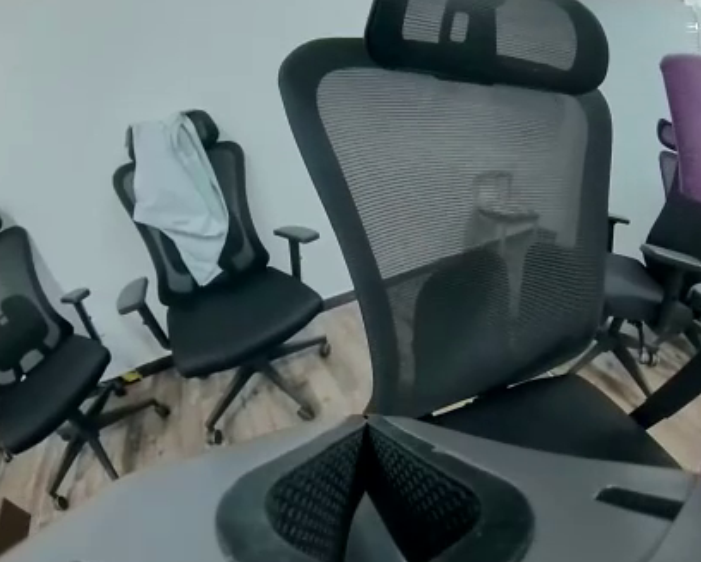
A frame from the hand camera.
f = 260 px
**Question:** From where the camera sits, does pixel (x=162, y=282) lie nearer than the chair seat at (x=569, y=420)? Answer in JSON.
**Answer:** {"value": false}

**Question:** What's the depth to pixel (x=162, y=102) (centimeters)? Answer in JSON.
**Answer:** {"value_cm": 81}

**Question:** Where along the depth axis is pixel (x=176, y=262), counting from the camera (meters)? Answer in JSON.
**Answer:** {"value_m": 0.91}

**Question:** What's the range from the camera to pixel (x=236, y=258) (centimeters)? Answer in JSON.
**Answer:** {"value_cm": 106}

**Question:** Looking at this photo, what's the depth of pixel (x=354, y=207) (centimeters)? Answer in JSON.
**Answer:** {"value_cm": 28}

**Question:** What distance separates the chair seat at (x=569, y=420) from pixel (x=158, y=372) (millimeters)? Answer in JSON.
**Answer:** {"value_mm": 1693}

